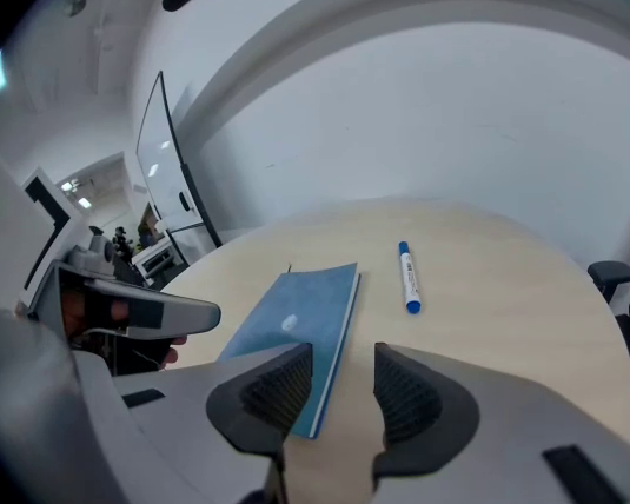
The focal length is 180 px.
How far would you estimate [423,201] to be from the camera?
1.616 ft

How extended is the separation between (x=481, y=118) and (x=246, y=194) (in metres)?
1.249

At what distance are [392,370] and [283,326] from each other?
16.2 cm

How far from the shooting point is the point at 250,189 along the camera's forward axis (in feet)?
3.564

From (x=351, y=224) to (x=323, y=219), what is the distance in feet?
0.493

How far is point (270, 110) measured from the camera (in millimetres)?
733

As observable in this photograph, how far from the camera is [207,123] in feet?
3.304

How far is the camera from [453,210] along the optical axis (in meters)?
0.378

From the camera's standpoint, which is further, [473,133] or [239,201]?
[239,201]

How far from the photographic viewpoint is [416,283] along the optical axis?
0.661ft

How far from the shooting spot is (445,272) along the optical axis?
211 mm

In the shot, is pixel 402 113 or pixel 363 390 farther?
pixel 402 113

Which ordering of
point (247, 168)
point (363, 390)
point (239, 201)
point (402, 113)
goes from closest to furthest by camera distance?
point (363, 390), point (402, 113), point (247, 168), point (239, 201)

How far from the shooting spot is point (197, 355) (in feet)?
0.729

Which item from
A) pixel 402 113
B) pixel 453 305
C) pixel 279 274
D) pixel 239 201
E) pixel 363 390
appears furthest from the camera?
pixel 239 201

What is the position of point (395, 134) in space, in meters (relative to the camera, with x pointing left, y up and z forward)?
(-0.270, 0.419, 0.521)

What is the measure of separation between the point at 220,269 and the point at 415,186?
2.324 feet

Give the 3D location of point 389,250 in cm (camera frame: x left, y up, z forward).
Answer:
(-13.7, 0.3, 31.0)

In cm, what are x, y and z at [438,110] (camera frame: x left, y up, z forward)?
(-38.0, 46.7, 39.8)

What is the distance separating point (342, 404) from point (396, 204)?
56.1 cm

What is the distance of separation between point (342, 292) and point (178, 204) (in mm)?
1315

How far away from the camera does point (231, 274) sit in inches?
17.15
